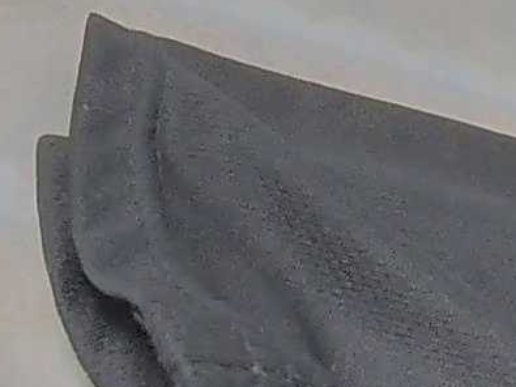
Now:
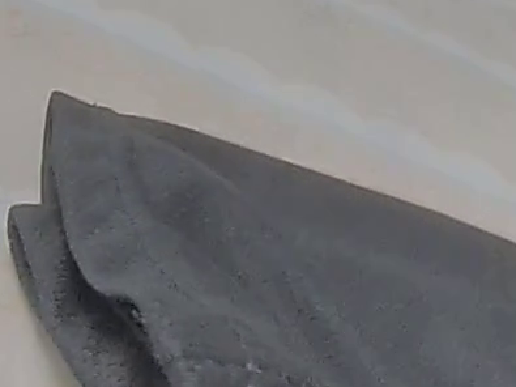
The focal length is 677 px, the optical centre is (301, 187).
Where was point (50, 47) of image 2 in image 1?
[57, 9]
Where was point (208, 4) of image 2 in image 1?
out of view
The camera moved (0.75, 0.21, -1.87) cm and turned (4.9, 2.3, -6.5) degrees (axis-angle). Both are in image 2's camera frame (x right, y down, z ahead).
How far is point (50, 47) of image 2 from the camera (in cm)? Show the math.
Same point in image 1: (57, 9)
Lens distortion: too large to triangulate
Estimated depth ≈ 17.5 cm
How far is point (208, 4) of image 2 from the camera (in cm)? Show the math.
Same point in image 1: out of view, so can't triangulate
Estimated depth ≈ 22.0 cm
